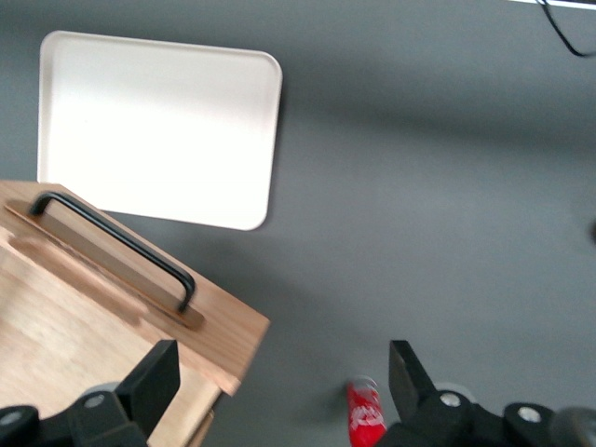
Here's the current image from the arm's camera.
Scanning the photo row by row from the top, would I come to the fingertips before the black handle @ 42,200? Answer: no
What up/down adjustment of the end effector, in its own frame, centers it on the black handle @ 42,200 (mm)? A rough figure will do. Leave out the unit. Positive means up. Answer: 53
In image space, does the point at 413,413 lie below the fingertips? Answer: yes
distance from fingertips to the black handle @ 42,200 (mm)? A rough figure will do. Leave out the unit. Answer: 284
